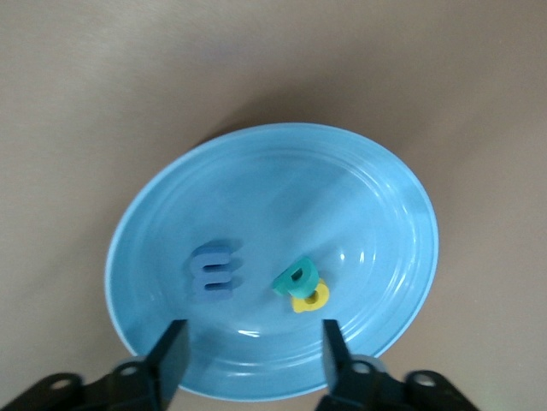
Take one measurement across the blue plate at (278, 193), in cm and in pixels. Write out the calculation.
Real span ≈ 19.0 cm
Edge pixels: (125, 343), (416, 178)
Apparent span = √((416 − 125)² + (343 − 178)²) = 335 px
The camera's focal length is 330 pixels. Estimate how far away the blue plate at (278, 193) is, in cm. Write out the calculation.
Depth = focal length × real span ÷ apparent span = 330 × 19.0 ÷ 335 = 18.7 cm
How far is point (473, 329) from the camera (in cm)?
28.4
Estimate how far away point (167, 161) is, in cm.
18.0
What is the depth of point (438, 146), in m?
0.206
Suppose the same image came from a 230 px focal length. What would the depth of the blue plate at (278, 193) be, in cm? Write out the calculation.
Depth = focal length × real span ÷ apparent span = 230 × 19.0 ÷ 335 = 13.0 cm
